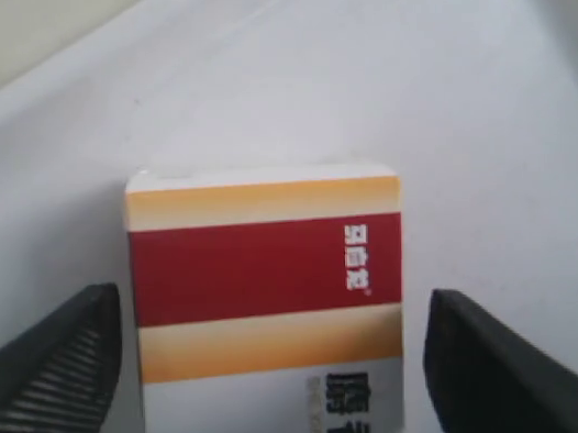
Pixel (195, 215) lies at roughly 11.1 centimetres from the camera.
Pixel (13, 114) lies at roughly 13.0 centimetres from the camera.
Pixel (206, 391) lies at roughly 11.8 centimetres from the camera.
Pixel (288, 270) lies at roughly 11.6 centimetres from the camera.
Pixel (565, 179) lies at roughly 15.8 centimetres from the camera.
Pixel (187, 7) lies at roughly 13.3 centimetres from the camera.
